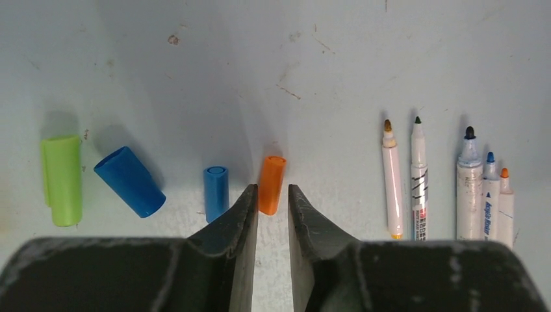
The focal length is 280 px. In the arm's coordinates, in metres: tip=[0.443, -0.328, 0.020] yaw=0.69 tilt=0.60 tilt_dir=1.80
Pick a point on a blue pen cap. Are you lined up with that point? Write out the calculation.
Blue pen cap: pixel (121, 170)
Where the gripper would land, going straight down: (272, 188)
Gap right in the picture: about -0.069 m
Gap up in the picture: about 0.020 m
Picture right, in the arm's axes = (cos(yaw), sin(yaw)) = (cos(0.69), sin(0.69)) = (0.771, 0.637)
Picture up, in the arm's axes = (-sin(yaw), cos(yaw)) = (-0.637, 0.771)
Move = gap right * picture right + gap up * picture up = -0.069 * (0.771, 0.637) + 0.020 * (-0.637, 0.771) = (-0.066, -0.029) m
Target = tip + move = (0.443, -0.328) + (-0.066, -0.029) = (0.377, -0.357) m
Distance to move = sqrt((-0.066)^2 + (-0.029)^2) = 0.072 m
Lined up (within 0.02 m)? 0.072 >= 0.02, so no
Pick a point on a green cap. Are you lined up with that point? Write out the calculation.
Green cap: pixel (60, 147)
Where the gripper would land, going straight down: (272, 188)
Gap right in the picture: about -0.090 m
Gap up in the picture: about 0.032 m
Picture right, in the arm's axes = (cos(yaw), sin(yaw)) = (cos(0.69), sin(0.69)) = (0.771, 0.637)
Picture up, in the arm's axes = (-sin(yaw), cos(yaw)) = (-0.637, 0.771)
Move = gap right * picture right + gap up * picture up = -0.090 * (0.771, 0.637) + 0.032 * (-0.637, 0.771) = (-0.090, -0.033) m
Target = tip + move = (0.443, -0.328) + (-0.090, -0.033) = (0.353, -0.361) m
Distance to move = sqrt((-0.090)^2 + (-0.033)^2) = 0.096 m
Lined up (within 0.02 m)? 0.096 >= 0.02, so no
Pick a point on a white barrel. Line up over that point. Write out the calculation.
White barrel: pixel (469, 175)
Where the gripper would land, going straight down: (272, 188)
Gap right in the picture: about 0.136 m
Gap up in the picture: about -0.008 m, after correcting for the viewing angle (in raw pixels, the point is above the landing spot)
Picture right, in the arm's axes = (cos(yaw), sin(yaw)) = (cos(0.69), sin(0.69)) = (0.771, 0.637)
Picture up, in the arm's axes = (-sin(yaw), cos(yaw)) = (-0.637, 0.771)
Move = gap right * picture right + gap up * picture up = 0.136 * (0.771, 0.637) + (-0.008) * (-0.637, 0.771) = (0.110, 0.080) m
Target = tip + move = (0.443, -0.328) + (0.110, 0.080) = (0.553, -0.248) m
Distance to move = sqrt(0.110^2 + 0.080^2) = 0.136 m
Lined up already (within 0.02 m)? 0.136 >= 0.02, so no
